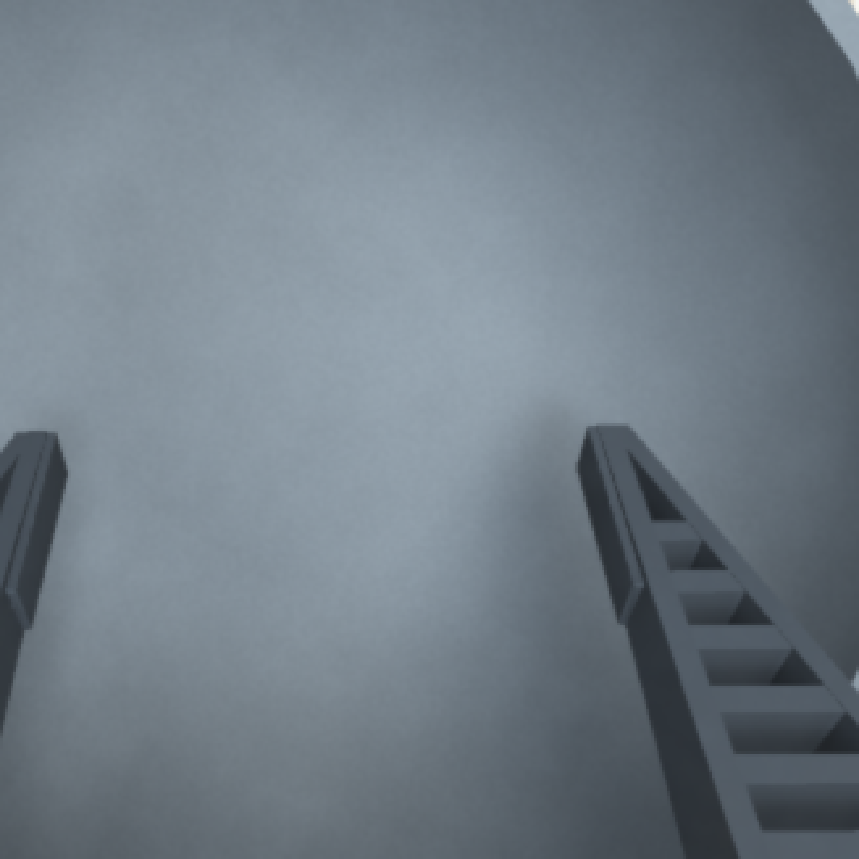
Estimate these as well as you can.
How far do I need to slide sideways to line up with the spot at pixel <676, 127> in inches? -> 1.7 in to the right.
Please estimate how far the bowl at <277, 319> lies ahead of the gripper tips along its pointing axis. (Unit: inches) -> 0.9 in.
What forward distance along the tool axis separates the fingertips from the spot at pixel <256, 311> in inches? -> 0.9 in.
